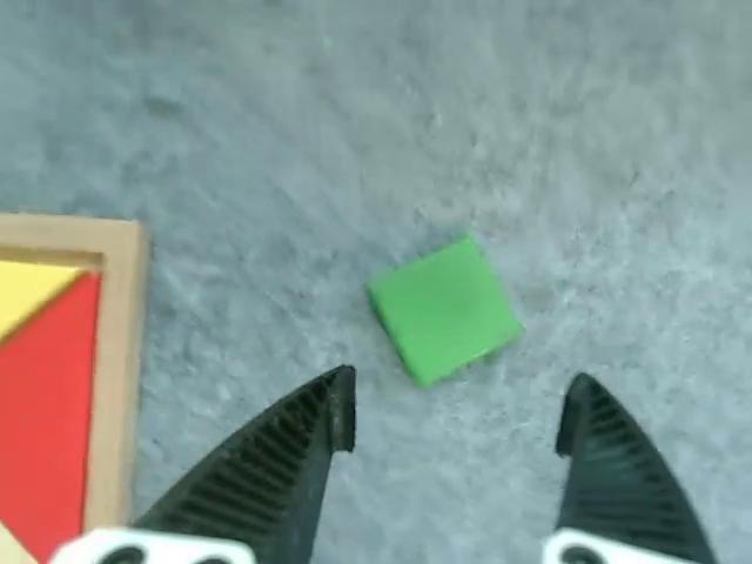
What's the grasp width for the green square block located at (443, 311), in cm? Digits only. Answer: 3.6
